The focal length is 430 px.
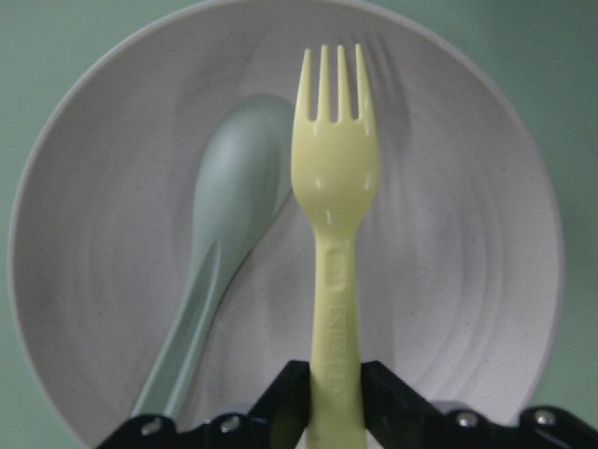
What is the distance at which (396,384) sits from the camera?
0.419 feet

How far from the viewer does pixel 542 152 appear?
0.567ft

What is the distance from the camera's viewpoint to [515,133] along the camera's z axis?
0.489 ft

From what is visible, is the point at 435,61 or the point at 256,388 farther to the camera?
the point at 256,388

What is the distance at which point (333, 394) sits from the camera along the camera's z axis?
14.5 cm

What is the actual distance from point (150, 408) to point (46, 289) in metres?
0.06

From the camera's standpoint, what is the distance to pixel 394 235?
0.576ft

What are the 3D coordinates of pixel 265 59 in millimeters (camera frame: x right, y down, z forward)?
(-13, -64, 166)

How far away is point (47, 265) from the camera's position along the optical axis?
0.531 ft

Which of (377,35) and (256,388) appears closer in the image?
(377,35)

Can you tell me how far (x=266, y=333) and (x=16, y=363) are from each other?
10.8 centimetres

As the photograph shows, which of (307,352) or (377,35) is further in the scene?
(307,352)

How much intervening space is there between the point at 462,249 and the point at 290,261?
6.9 cm

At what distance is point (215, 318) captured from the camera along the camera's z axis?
178 mm

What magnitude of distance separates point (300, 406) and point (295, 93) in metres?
0.11

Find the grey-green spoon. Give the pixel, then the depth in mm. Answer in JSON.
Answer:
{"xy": [237, 187], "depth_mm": 160}

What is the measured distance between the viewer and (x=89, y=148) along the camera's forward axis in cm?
16.1

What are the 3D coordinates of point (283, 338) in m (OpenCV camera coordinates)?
(-0.007, 0.046, 0.178)
